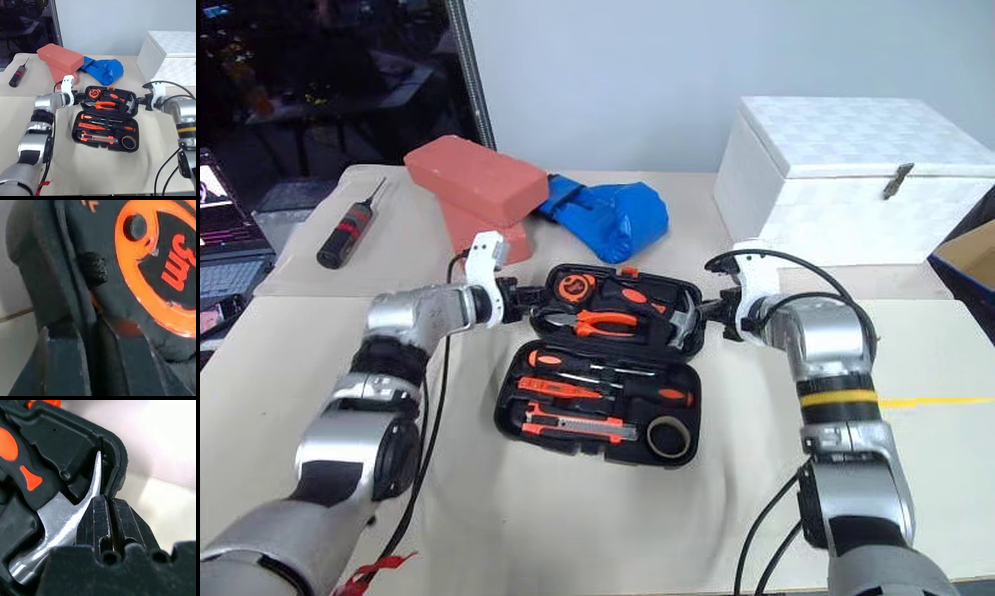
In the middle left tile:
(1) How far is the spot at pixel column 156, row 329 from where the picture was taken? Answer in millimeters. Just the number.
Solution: 106
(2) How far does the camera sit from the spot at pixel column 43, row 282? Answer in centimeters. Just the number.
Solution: 10.4
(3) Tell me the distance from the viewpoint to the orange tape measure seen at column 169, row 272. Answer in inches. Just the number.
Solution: 4.6
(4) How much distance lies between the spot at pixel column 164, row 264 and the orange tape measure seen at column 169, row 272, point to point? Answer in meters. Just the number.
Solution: 0.003
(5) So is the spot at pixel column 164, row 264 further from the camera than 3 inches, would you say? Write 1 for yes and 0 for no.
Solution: 1
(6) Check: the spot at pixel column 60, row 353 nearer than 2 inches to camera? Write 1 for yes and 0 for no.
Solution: 0
